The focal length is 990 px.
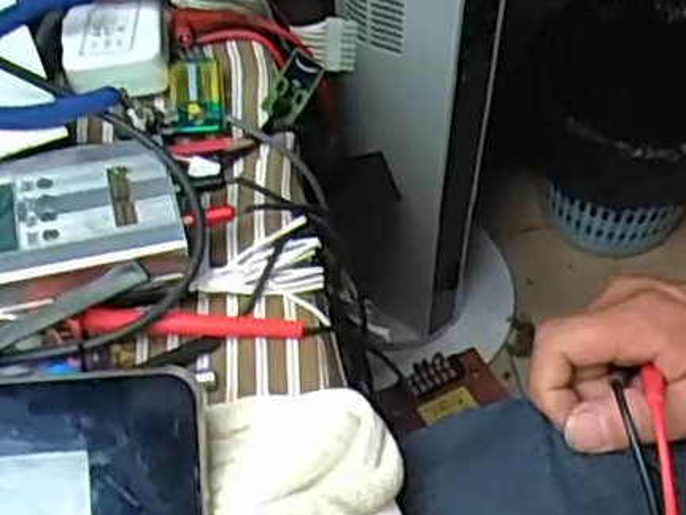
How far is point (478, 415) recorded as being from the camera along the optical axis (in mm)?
440

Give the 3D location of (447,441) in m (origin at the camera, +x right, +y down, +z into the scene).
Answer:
(0.045, 0.078, 0.426)

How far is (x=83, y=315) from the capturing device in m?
0.388

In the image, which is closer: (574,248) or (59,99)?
(59,99)

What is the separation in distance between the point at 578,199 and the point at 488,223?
141 millimetres

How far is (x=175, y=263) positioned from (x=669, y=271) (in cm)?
98.2

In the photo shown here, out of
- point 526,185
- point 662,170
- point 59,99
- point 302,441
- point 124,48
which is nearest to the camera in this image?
point 302,441

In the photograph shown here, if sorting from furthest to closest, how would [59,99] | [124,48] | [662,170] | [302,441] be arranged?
1. [662,170]
2. [124,48]
3. [59,99]
4. [302,441]

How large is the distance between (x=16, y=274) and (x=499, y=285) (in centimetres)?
83.2

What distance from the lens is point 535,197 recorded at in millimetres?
1176

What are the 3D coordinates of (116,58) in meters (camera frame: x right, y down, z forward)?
(-0.103, -0.091, 0.454)

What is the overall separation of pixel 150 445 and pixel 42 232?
4.19 inches

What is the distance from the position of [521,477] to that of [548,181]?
30.17 inches

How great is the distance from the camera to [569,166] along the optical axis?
43.28 inches

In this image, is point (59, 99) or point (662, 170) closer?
point (59, 99)

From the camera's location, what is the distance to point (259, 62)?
0.496 meters

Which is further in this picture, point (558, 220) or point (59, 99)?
point (558, 220)

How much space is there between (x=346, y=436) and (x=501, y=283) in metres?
0.809

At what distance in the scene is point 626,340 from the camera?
41.4 cm

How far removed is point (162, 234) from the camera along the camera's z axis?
39.2cm

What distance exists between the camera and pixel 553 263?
1221mm

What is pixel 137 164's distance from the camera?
41.7 centimetres

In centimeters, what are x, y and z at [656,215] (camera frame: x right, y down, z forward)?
(36.5, -4.9, 114.9)
